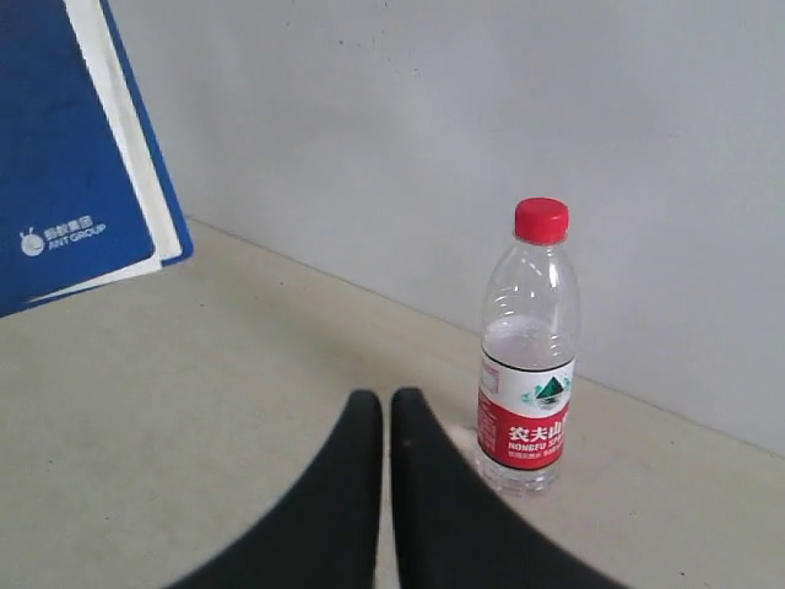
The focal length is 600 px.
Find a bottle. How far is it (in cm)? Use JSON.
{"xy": [532, 306], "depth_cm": 39.9}
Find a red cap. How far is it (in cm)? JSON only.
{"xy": [541, 217], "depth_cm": 37.3}
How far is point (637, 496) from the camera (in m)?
0.466
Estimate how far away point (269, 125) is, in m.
0.730
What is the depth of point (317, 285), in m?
0.756
